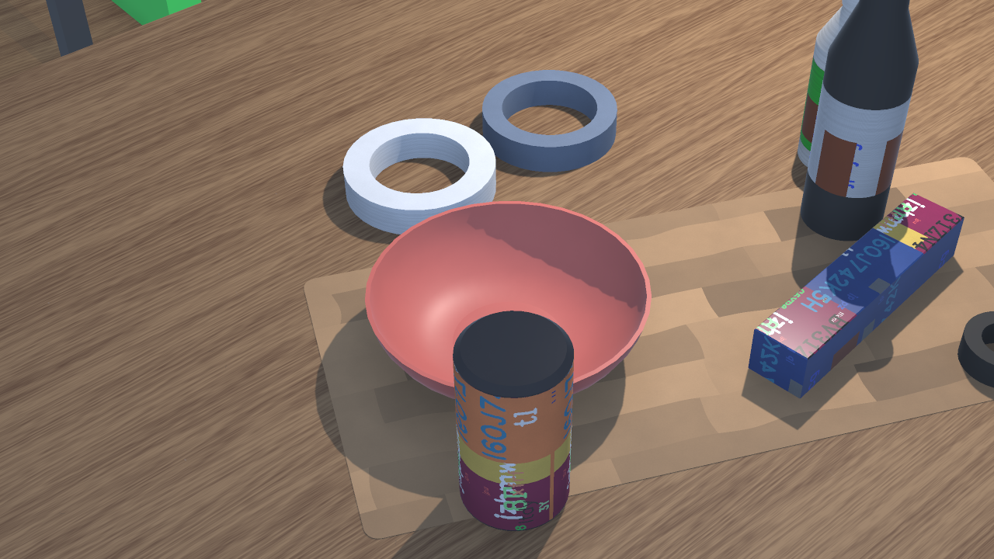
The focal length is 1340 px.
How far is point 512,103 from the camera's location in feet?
3.595

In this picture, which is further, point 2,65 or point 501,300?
point 2,65

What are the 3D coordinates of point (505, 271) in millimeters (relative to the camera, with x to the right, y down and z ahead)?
(6, -6, 942)

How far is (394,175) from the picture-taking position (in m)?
1.046

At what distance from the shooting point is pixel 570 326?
909mm

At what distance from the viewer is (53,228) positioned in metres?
1.002

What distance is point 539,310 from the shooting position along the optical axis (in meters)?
0.922

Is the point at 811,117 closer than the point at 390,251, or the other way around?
the point at 390,251

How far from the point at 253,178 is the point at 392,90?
15.6cm

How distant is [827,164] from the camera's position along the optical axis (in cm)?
94.5

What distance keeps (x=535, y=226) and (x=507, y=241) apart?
2.3 cm

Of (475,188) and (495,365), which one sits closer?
(495,365)

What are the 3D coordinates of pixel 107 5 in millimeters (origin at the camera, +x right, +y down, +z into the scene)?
(-846, -594, 2918)

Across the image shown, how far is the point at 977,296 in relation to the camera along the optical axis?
0.932 metres

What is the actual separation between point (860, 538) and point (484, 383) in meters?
0.248

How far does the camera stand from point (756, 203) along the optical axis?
1.012 m

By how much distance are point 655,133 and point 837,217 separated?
18.1 centimetres
